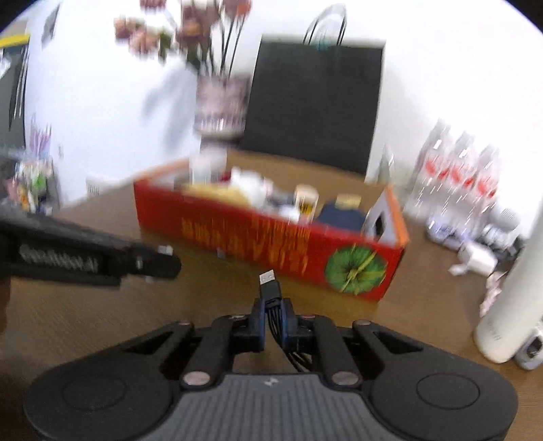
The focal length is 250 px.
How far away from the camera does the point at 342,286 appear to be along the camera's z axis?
0.245 meters

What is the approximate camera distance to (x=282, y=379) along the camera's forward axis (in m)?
0.056

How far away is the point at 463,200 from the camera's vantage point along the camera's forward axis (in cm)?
41.2

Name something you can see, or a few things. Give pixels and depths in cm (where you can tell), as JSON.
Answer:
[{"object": "box", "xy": [265, 241], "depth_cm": 25.1}, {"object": "black USB cable", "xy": [270, 288]}]

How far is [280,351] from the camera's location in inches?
7.07

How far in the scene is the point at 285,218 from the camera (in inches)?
9.13

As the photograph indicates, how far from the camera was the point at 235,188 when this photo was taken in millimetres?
302

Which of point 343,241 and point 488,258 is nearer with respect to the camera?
point 343,241

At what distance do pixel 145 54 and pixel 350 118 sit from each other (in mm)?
438

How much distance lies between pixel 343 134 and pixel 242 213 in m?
0.277

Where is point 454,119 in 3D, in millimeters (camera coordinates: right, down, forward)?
(382, -259, 381)

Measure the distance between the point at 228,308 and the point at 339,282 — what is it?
0.362 feet

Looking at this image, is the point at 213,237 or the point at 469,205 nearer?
the point at 213,237

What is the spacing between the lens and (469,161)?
383 millimetres

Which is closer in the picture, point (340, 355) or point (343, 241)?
point (340, 355)

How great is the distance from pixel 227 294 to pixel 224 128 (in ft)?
1.295

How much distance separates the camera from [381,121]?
460 mm

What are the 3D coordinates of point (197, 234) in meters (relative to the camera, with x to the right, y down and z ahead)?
(-0.087, -0.010, 0.282)
